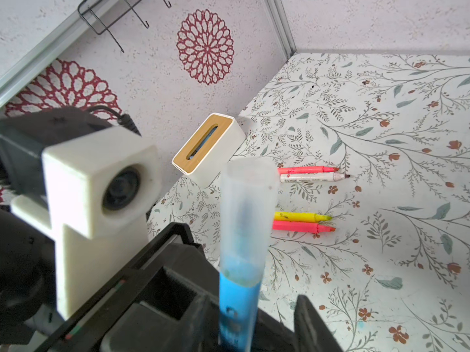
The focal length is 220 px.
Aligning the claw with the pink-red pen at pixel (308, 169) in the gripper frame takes 10.8 centimeters right and 7.2 centimeters down.
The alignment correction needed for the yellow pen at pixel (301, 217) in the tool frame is 8.6 centimeters right and 12.0 centimeters down.
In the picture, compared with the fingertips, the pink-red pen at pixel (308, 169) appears higher.
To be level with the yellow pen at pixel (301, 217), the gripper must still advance 23.4 centimeters.
